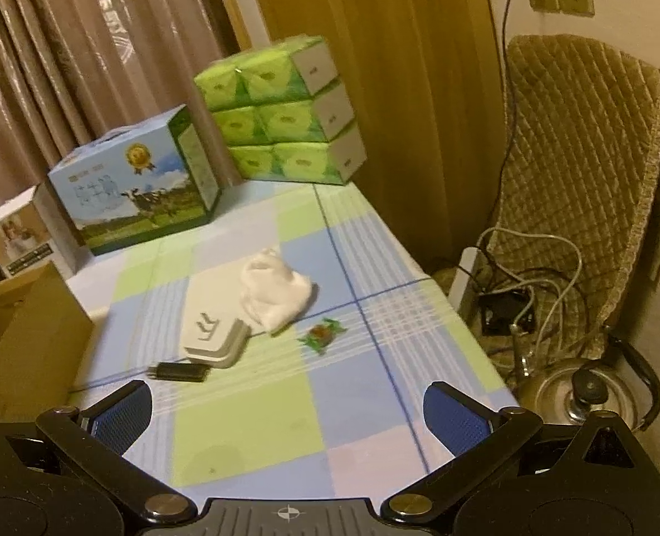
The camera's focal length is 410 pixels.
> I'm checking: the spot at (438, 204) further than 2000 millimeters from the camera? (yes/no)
No
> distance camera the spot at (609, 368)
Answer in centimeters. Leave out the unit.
46.3
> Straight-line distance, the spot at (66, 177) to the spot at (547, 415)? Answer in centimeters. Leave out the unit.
87.1
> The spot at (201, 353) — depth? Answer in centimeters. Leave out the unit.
44.3
